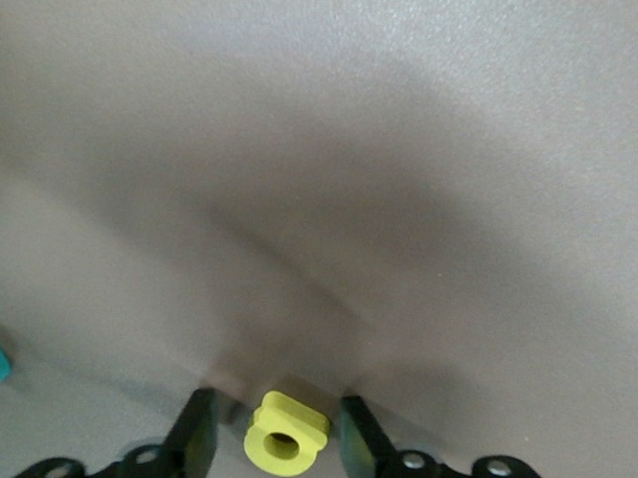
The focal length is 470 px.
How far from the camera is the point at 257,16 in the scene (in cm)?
11.6

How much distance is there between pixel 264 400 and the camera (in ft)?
0.498

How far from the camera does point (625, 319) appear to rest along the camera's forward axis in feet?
0.444

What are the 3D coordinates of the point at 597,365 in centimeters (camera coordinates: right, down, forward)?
(8.3, 3.8, 14.1)

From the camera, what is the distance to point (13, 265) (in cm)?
14.4

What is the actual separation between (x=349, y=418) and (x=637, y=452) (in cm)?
9.4

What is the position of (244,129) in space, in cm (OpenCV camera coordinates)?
(-2.0, -3.0, 12.5)

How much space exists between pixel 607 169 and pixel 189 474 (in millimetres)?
140

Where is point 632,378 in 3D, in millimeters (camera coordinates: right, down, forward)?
(94, 42, 141)

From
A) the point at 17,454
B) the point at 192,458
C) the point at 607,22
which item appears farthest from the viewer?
the point at 17,454

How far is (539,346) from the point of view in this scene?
0.140 meters

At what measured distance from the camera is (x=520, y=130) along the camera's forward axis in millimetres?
121

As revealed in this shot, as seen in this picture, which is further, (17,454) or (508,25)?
(17,454)

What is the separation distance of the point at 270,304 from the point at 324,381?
3.2 centimetres

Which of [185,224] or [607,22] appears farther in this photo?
[185,224]

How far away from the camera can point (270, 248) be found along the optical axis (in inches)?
5.36

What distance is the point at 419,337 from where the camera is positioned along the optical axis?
0.142m

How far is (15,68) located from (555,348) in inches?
6.83

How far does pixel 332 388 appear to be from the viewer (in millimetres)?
150

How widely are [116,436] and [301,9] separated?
15.2 cm

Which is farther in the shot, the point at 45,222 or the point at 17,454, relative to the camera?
the point at 17,454

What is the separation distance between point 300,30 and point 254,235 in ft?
0.185

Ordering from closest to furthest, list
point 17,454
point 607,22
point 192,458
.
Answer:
point 607,22 < point 192,458 < point 17,454
